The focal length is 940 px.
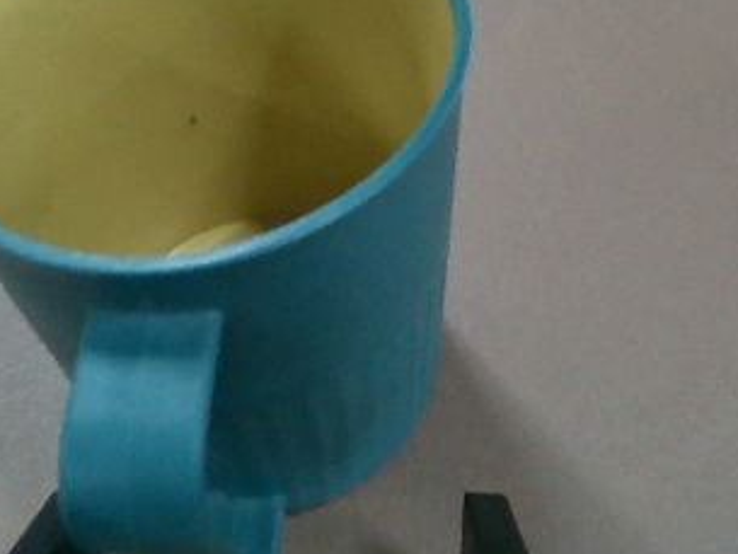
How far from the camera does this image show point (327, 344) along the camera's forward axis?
134mm

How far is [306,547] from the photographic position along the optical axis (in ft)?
0.620

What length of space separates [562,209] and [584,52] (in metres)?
0.057

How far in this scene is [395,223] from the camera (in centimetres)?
12.4

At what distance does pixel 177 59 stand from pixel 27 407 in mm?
87

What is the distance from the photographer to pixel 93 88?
16.8 cm

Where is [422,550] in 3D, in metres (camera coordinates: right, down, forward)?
(0.010, 0.053, 0.188)

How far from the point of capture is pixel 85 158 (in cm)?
17.5

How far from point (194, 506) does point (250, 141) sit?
105 millimetres

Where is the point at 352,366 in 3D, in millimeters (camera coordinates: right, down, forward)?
(-3, 13, 145)

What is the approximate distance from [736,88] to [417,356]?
0.141m

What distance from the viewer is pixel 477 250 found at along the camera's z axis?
0.227 metres

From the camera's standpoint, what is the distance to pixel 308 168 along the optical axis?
0.674 feet

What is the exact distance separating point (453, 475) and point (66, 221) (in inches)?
3.65

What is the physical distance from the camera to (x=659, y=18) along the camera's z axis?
0.884 feet

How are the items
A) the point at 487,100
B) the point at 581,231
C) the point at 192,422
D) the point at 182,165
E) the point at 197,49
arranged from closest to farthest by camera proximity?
the point at 192,422
the point at 197,49
the point at 182,165
the point at 581,231
the point at 487,100

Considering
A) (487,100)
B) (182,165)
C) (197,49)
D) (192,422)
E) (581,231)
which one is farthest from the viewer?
(487,100)

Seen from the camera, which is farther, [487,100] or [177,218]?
[487,100]

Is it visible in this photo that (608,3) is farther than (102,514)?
Yes

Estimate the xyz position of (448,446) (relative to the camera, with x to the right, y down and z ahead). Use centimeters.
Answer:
(1.7, 3.5, 20.0)

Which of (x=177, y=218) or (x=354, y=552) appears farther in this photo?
(x=177, y=218)

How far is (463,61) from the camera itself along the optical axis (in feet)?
0.413

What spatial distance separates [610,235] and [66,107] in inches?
5.14
